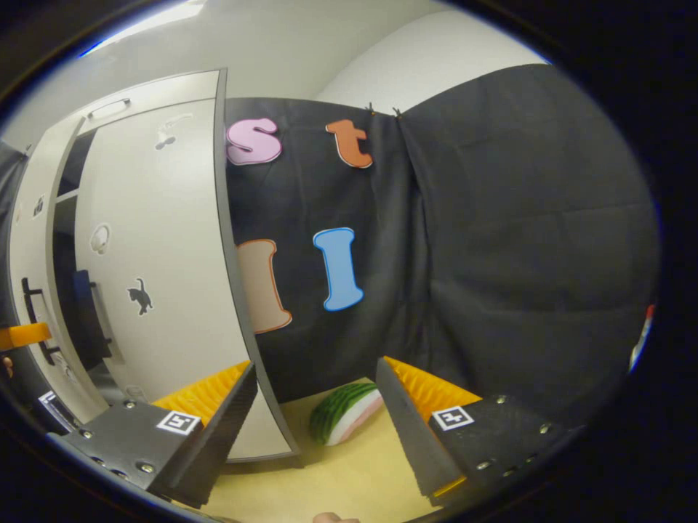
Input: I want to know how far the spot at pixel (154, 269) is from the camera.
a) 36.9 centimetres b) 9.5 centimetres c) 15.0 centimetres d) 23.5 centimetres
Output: d) 23.5 centimetres
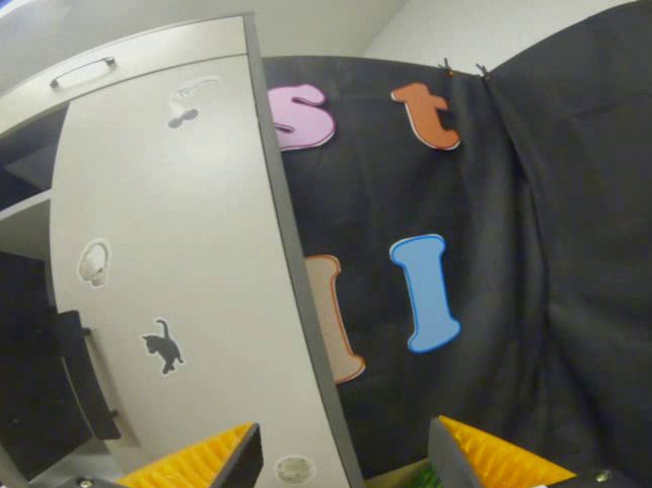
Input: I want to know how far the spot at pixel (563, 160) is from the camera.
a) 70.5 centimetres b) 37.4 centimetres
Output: a) 70.5 centimetres
